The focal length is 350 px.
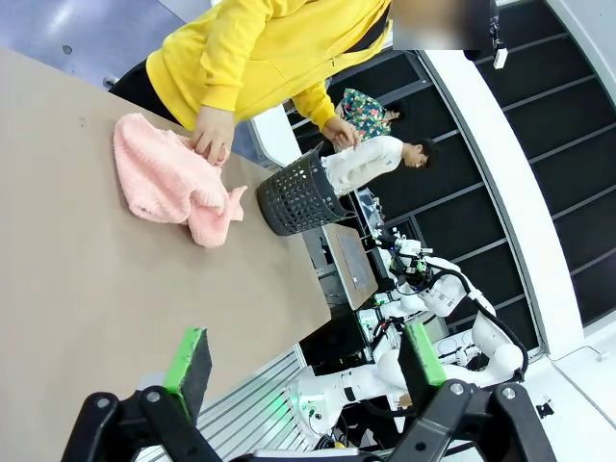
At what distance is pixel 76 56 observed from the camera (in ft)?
5.157

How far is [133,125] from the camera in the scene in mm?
547

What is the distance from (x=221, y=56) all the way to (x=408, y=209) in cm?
458.8

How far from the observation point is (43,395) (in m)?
0.275

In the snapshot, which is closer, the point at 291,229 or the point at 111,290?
the point at 111,290

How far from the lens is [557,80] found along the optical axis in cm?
380.8

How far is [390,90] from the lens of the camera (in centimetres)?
504.2

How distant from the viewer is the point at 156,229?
1.894ft

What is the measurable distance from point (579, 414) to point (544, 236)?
243.7 centimetres

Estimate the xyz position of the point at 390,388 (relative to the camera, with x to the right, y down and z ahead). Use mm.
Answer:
(255, 466, 989)

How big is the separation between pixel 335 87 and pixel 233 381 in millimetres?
5498

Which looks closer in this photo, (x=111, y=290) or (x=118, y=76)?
(x=111, y=290)

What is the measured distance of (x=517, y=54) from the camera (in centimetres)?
402.8

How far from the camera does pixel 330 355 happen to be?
218.0 centimetres

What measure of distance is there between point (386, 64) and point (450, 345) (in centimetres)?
426.0

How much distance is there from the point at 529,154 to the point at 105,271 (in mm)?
5059

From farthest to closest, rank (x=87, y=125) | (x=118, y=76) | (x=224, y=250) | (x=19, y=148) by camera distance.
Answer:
(x=118, y=76) → (x=224, y=250) → (x=87, y=125) → (x=19, y=148)

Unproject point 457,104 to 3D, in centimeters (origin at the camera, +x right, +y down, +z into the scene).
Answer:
(214.2, -188.8, 442.7)

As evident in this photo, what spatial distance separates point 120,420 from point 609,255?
554.8 cm

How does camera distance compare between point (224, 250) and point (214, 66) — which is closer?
point (214, 66)

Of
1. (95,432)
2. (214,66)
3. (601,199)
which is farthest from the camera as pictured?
(601,199)

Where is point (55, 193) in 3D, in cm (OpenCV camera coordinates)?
(-34.6, -5.9, 39.0)

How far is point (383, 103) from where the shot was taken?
16.698ft
